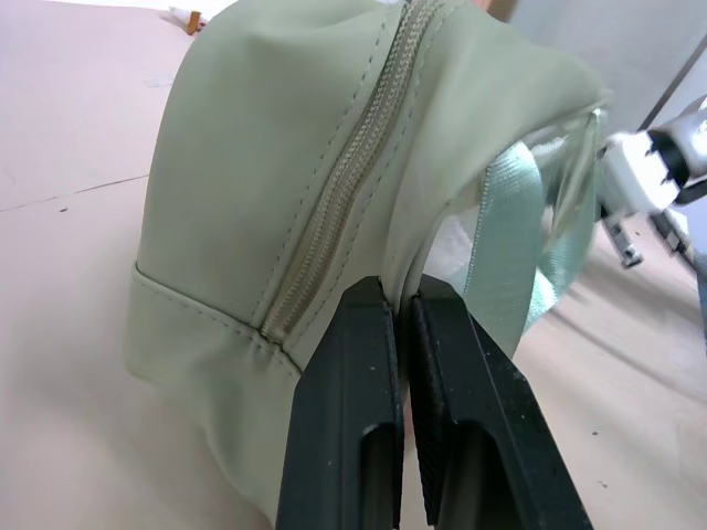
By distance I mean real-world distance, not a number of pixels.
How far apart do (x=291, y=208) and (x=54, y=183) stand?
21.2 cm

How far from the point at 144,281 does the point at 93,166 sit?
18.3 centimetres

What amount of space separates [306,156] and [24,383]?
0.14m

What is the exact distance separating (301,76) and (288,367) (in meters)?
0.08

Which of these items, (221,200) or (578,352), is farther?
(578,352)

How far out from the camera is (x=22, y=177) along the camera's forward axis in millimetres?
247

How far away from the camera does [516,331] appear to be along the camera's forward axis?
13.0 cm

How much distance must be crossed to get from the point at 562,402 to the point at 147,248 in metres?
0.22

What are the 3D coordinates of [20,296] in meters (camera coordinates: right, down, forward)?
(-0.143, 0.014, 0.184)

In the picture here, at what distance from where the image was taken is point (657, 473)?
0.22 metres

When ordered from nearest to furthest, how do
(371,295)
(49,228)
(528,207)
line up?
(371,295) → (528,207) → (49,228)

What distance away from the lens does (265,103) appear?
11.5 cm

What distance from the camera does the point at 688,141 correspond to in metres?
0.28

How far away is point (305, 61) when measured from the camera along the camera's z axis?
108 millimetres

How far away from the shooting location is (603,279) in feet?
1.25

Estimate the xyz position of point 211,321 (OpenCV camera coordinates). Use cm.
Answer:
(-4.3, 1.7, 13.1)

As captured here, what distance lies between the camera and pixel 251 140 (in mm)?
118

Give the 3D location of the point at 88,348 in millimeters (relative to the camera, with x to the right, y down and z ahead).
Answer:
(-107, 34, 174)

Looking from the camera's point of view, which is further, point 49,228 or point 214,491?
point 49,228

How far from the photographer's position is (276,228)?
0.382ft

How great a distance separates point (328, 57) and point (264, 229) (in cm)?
4.6

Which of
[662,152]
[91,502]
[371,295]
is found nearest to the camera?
[371,295]
